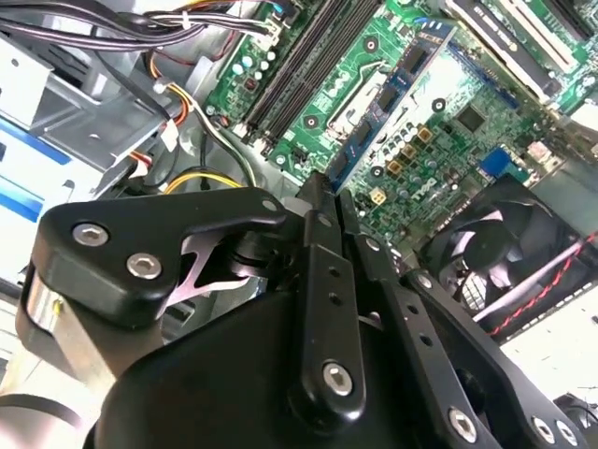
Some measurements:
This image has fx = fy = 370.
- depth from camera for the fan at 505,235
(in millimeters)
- That's 250 millimeters.
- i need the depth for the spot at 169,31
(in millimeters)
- I'd say 232 millimeters.
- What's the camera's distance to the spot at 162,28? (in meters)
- Estimated at 0.230 meters.
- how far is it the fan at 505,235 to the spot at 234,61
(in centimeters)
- They're about 23.7 centimeters apart.
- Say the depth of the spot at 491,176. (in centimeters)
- The camera is 32.9 centimeters from the spot at 491,176.
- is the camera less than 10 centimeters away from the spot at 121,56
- No.
